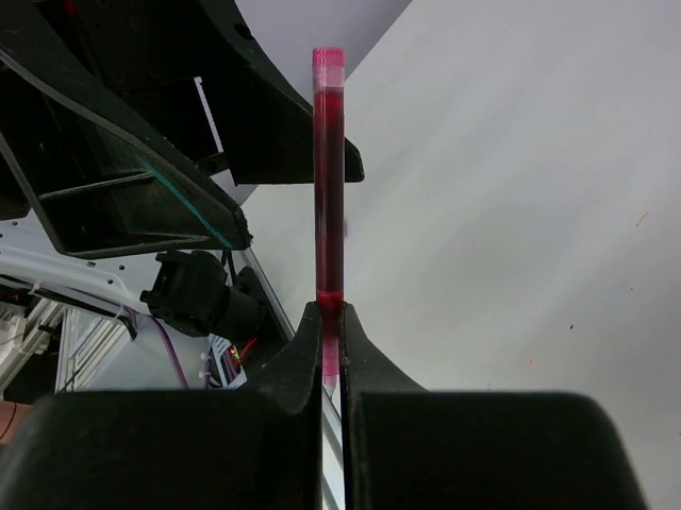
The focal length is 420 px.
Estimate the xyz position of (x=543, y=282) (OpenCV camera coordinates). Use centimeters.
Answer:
(16.8, 2.1, 33.9)

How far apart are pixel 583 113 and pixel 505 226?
0.13 meters

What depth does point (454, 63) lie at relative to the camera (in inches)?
21.21

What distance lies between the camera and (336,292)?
5.53 inches

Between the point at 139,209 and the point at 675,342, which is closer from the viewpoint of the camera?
the point at 139,209

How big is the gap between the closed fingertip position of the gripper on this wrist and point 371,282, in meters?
0.32

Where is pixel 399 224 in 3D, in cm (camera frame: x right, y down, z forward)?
(6.9, -3.6, 47.4)

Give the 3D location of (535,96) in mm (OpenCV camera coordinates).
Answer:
(205, -166, 428)

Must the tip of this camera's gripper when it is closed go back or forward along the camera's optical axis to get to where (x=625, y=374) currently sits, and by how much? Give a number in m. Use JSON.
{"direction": "forward", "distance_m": 0.127}

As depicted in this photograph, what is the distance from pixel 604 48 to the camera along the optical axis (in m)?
0.40

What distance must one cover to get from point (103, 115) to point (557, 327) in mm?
323

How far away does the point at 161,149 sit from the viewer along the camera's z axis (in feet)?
0.39

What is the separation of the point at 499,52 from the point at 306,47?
345 mm

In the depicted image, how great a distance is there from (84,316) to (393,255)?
2.919ft

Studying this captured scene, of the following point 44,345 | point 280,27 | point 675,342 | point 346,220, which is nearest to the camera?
point 675,342

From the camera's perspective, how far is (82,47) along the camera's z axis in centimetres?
15.1

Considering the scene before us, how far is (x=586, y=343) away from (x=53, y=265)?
1.602 feet

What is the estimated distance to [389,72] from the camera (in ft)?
2.06

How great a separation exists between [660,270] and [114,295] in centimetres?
48.7

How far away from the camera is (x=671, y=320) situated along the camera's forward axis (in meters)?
0.27

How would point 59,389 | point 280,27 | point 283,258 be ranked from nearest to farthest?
point 283,258
point 280,27
point 59,389

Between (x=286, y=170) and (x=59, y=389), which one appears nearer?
(x=286, y=170)

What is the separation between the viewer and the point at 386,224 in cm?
48.7

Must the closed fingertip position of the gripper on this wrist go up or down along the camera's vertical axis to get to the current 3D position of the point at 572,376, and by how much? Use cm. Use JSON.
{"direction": "down", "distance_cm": 6.6}

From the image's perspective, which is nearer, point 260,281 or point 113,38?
point 113,38

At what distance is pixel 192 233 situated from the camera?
0.13 meters

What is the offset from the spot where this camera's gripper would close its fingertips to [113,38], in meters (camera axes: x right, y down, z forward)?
(-0.084, -0.104, 0.008)
